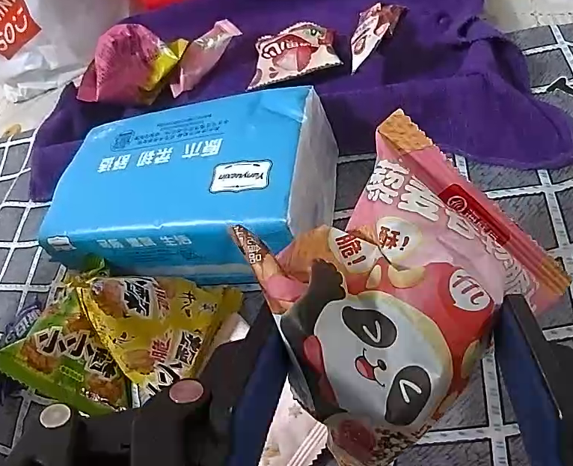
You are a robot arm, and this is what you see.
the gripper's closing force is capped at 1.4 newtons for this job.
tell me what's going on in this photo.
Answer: a gripper is around a pink snack packet on a dark checked cloth, with other colourful snack packets, a blue tissue pack and a purple cloth nearby.
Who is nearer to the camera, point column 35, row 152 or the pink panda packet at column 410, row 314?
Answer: That's the pink panda packet at column 410, row 314.
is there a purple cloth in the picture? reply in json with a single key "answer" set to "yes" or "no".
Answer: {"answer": "yes"}
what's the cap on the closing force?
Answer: 1.4 newtons
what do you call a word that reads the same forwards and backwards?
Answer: it's called a palindrome.
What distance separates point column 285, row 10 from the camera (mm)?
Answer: Point column 285, row 10 sits about 386 millimetres away.
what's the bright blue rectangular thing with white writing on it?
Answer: it looks like a plastic-wrapped pack of tissues.
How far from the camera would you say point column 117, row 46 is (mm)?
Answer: Estimated at 328 millimetres.
